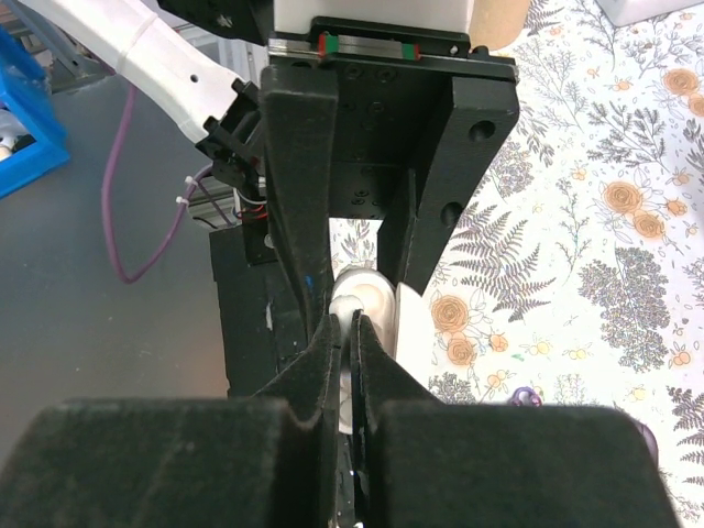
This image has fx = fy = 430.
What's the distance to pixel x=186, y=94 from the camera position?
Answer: 37.0 cm
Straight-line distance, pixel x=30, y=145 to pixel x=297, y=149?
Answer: 56.7 cm
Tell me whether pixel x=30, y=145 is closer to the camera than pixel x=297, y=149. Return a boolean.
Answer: False
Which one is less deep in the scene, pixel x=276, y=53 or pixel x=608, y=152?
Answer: Pixel x=276, y=53
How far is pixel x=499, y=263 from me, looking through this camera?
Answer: 46.9 cm
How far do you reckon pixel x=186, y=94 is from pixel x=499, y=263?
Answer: 35.1 cm
